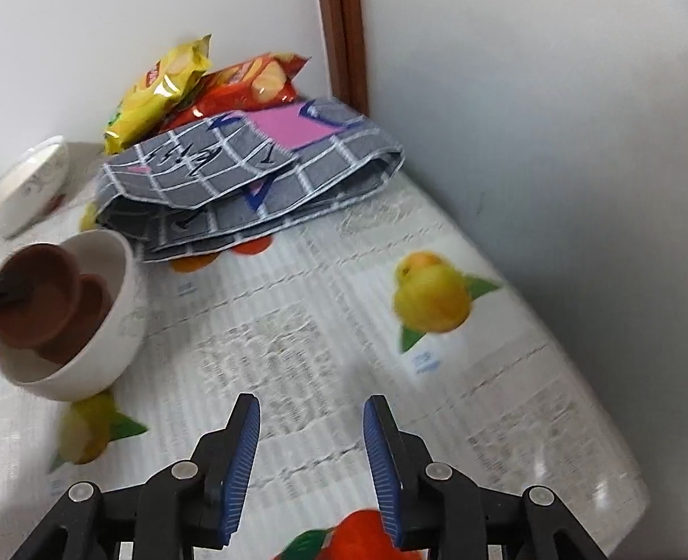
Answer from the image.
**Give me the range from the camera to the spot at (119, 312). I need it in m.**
0.156 meters

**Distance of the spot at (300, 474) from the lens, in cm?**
15.4 centimeters

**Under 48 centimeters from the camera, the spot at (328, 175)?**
Yes

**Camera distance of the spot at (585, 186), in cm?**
25.1 centimeters

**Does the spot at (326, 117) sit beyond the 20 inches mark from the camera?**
No

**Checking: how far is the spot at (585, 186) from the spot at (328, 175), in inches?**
8.9 inches

